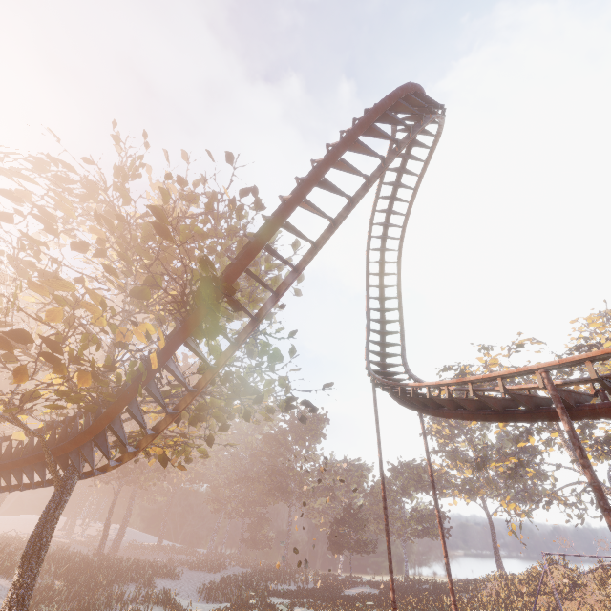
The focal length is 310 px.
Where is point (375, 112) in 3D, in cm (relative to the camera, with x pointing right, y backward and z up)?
(226, -982, 621)

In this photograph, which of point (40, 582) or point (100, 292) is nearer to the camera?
point (40, 582)

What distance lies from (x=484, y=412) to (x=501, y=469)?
1657 inches

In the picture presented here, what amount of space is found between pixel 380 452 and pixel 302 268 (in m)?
8.99

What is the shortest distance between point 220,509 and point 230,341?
259 ft

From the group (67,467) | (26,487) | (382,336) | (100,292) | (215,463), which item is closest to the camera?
(67,467)

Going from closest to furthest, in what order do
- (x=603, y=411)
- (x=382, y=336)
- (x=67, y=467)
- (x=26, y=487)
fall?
(x=603, y=411)
(x=67, y=467)
(x=26, y=487)
(x=382, y=336)

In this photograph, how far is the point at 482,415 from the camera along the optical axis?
911cm

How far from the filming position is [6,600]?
8398mm

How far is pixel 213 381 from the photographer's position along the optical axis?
984 cm

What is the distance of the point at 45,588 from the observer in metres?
23.7

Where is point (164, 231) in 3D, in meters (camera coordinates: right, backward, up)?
(-3.31, -7.19, 1.74)

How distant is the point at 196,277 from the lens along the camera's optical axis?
30.7 feet

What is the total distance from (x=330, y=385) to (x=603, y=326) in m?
52.9

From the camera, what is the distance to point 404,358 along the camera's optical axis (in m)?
17.4

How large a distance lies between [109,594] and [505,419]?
3455 centimetres

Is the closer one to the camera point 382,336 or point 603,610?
point 382,336

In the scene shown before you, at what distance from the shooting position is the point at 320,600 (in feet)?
100

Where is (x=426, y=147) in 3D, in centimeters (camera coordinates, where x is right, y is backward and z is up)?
(637, -1612, 834)

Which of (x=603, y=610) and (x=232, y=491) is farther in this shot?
(x=232, y=491)

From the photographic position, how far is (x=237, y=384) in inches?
478

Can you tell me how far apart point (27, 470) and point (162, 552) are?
70063mm

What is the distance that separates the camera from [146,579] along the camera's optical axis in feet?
108
